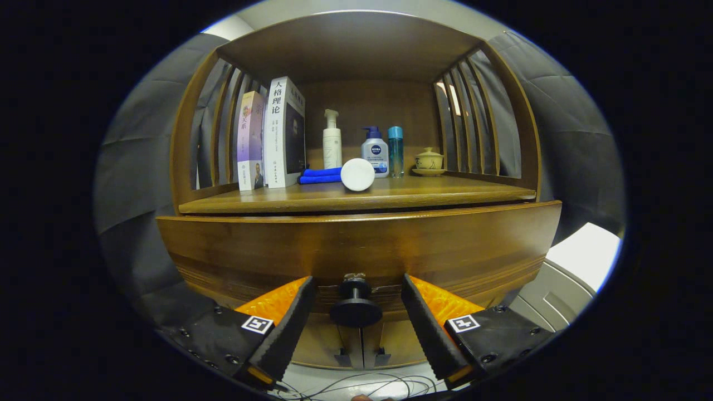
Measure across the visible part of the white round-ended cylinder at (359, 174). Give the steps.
Real size: about 3.7 cm
Opposite edges: (340, 174), (375, 174)
Size in the image = 375 - 340 = 35 px
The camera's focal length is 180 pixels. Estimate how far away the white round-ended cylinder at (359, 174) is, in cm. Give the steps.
Depth = focal length * real size / size in the image = 180 * 3.7 / 35 = 19.0 cm
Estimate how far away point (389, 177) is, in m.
0.41
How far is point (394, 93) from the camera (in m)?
0.44
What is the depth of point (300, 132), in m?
0.39
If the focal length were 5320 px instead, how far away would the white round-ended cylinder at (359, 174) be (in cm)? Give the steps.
Depth = focal length * real size / size in the image = 5320 * 3.7 / 35 = 562.4 cm
